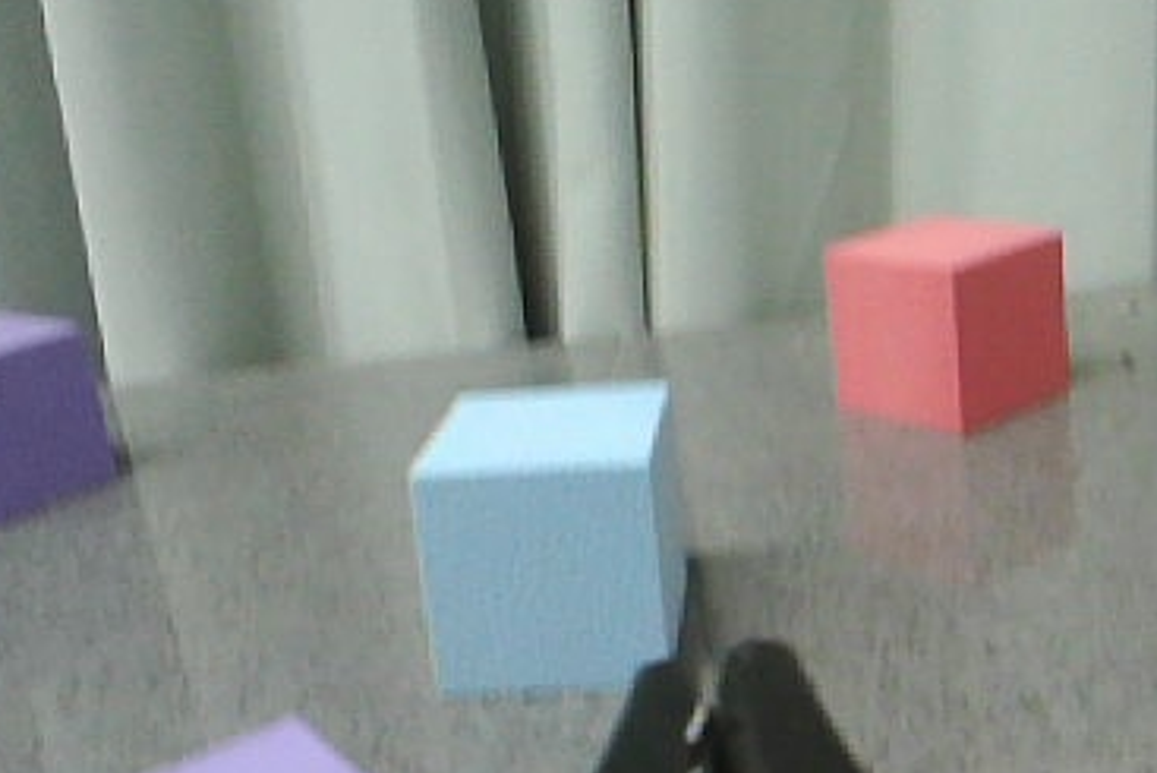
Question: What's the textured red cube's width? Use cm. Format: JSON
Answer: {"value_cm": 8.2}

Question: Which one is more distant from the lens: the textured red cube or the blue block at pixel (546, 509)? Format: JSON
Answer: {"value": "textured red cube"}

